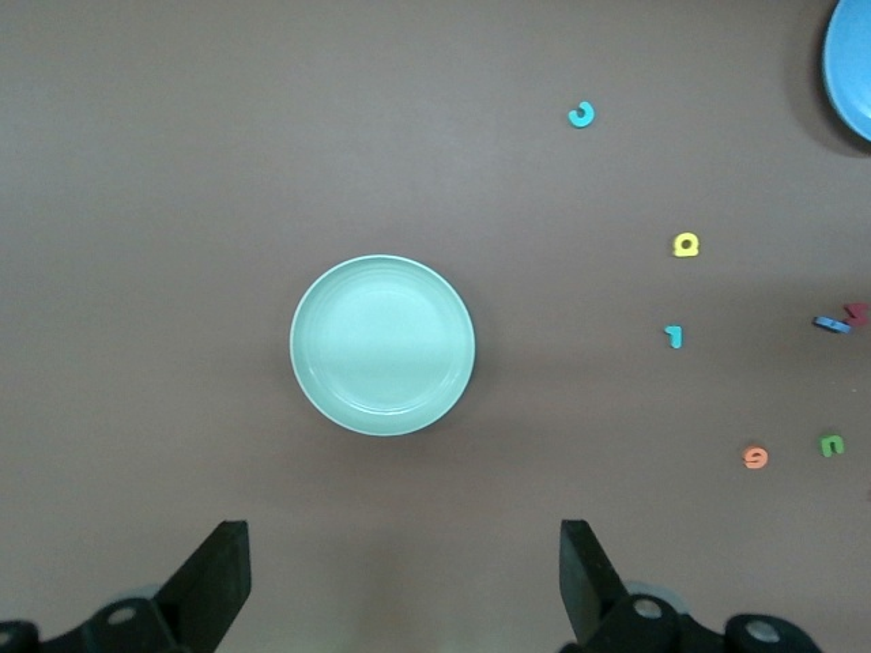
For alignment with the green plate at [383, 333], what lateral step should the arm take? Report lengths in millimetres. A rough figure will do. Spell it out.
Left by fifty-three millimetres.
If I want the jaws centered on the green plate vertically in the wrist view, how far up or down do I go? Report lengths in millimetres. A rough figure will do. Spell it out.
Up by twenty-four millimetres.
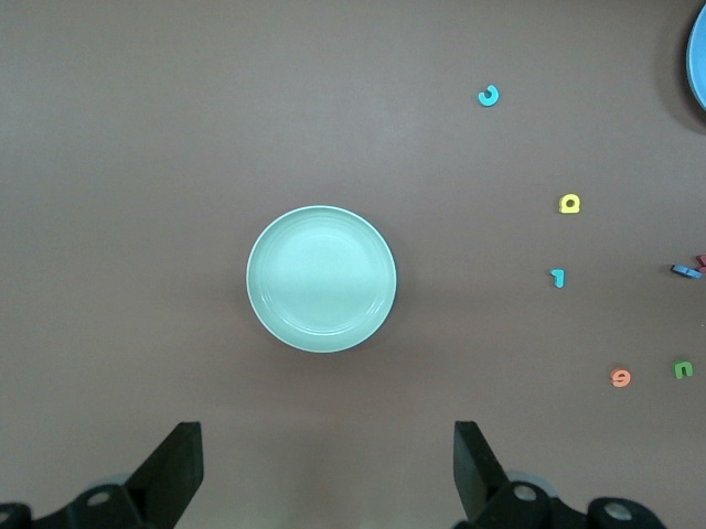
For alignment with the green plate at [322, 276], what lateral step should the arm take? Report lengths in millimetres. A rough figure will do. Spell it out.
Left by thirty-six millimetres.
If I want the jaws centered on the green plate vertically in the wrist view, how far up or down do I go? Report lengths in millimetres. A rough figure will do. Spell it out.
Up by sixteen millimetres.
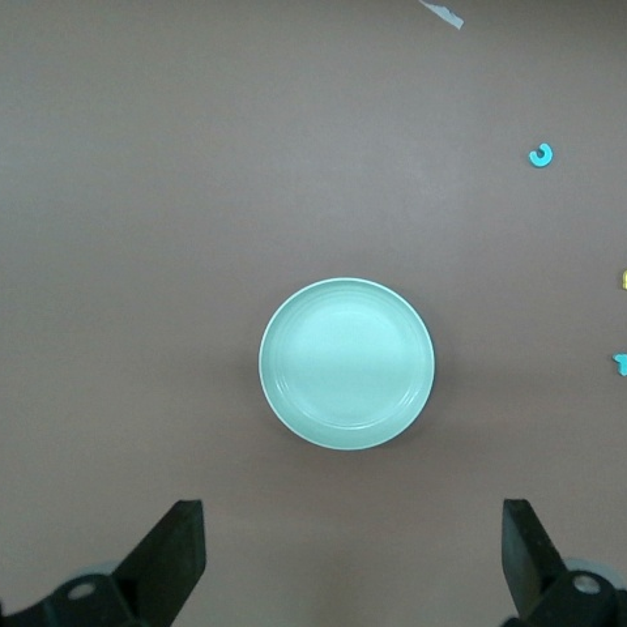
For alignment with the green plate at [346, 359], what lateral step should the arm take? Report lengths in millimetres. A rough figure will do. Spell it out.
Left by thirty-seven millimetres.
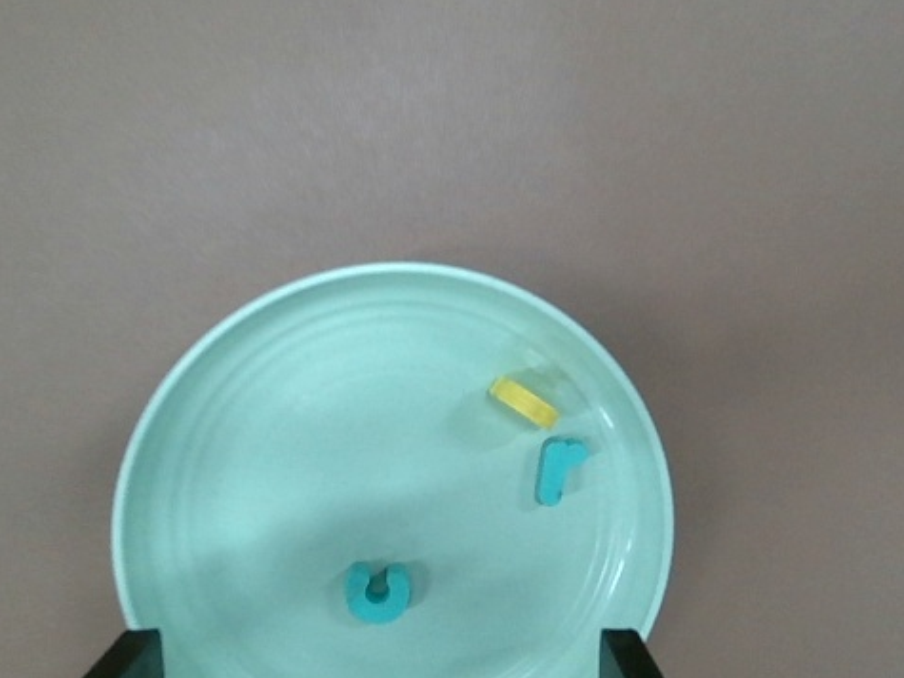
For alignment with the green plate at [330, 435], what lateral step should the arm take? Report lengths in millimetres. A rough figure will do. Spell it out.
Left by twenty-seven millimetres.
